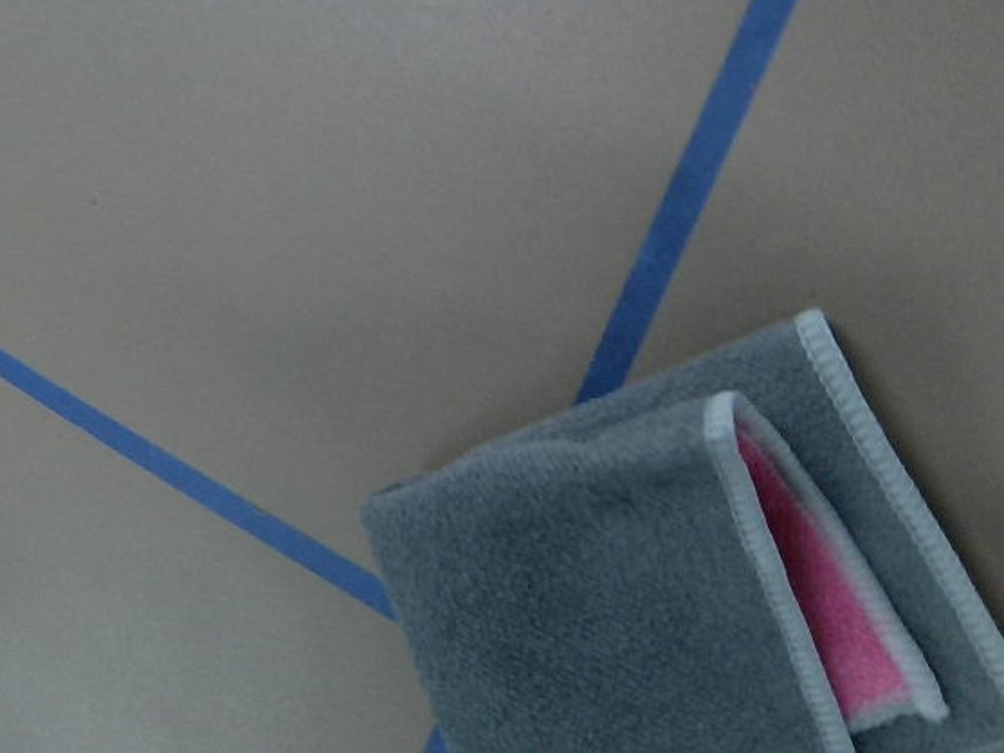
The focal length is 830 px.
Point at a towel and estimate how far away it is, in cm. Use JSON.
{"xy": [702, 562], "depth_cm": 17.1}
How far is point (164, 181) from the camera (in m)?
0.25
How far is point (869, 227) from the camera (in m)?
0.17
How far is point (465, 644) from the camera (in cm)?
19.4
